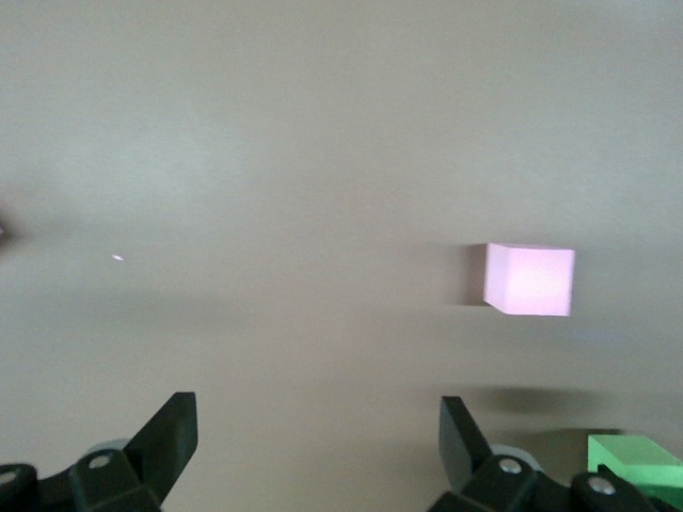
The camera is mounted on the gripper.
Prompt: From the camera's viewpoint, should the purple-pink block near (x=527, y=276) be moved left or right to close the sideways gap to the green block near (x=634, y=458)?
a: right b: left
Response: a: right

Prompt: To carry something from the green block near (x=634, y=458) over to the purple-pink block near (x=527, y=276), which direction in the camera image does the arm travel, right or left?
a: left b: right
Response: a: left

